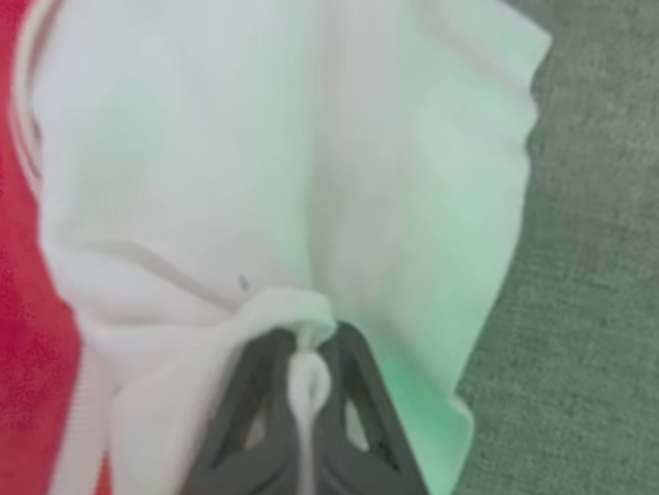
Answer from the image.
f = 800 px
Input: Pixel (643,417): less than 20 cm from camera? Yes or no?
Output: Yes
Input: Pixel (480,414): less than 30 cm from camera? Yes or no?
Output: Yes
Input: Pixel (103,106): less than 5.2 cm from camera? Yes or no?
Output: No
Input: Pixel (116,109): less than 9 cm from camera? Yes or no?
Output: No
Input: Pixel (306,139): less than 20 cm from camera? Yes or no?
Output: Yes
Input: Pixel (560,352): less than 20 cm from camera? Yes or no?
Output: Yes
